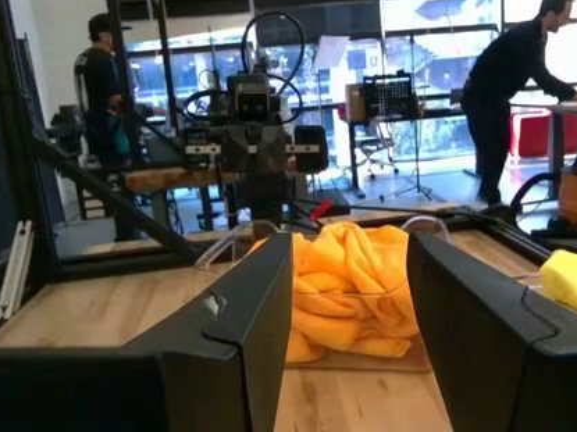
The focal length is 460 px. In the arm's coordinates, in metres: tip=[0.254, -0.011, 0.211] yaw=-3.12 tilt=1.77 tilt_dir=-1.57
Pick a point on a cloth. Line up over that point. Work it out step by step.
Cloth: at (353, 306)
Going straight down, the gripper lands: below the picture
Offset right in the picture ≈ 0.013 m
Offset up in the picture ≈ 0.308 m
Picture right, in the arm's axes = (cos(yaw), sin(yaw)) = (cos(-3.12), sin(-3.12)) = (-1.000, -0.022)
Picture up, in the arm's axes = (-sin(yaw), cos(yaw)) = (0.022, -1.000)
Move = offset right · picture right + offset up · picture up = 0.013 · (-1.000, -0.022) + 0.308 · (0.022, -1.000) = (-0.006, -0.308) m
Target = tip + move = (0.254, -0.011) + (-0.006, -0.308) = (0.248, -0.319) m
Distance to move = √((-0.006)² + (-0.308)²) = 0.308 m
Lined up to begin with (within 0.02 m)? 0.308 ≥ 0.02, so no
